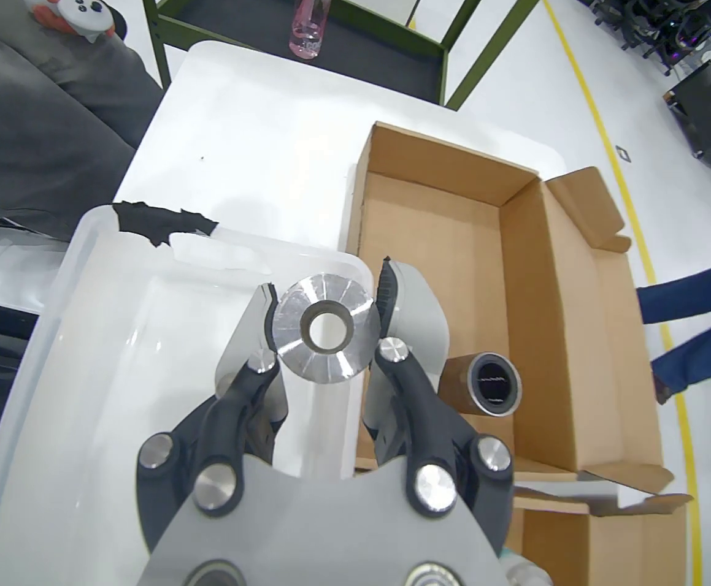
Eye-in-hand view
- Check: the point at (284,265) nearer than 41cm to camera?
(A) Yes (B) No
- (A)
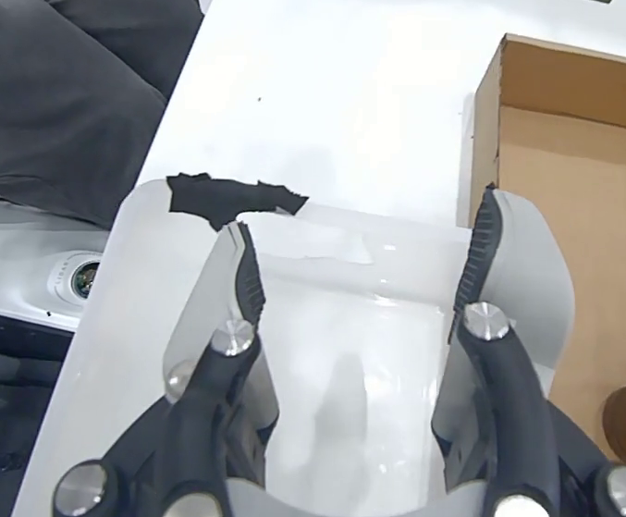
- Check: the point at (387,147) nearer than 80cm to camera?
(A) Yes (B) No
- (A)
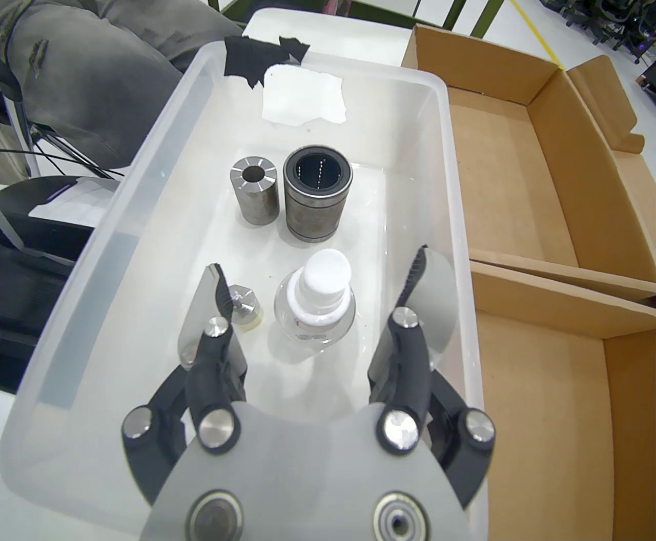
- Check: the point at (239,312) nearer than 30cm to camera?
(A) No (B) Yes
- (B)
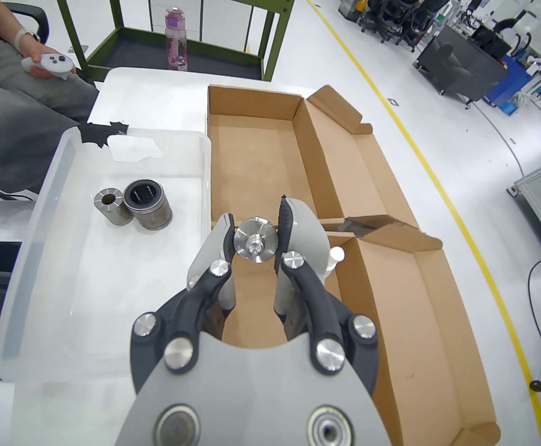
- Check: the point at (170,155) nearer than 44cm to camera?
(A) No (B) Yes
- (B)
